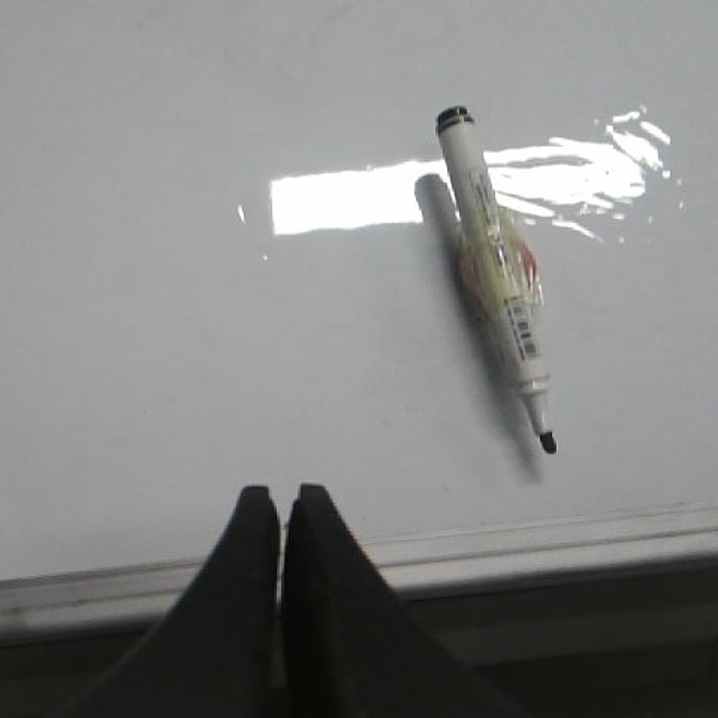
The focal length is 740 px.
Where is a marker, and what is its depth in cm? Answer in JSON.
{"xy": [498, 265], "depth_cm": 28.8}
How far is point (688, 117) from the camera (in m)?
0.334
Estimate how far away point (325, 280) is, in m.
0.308
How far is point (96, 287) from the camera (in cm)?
30.6
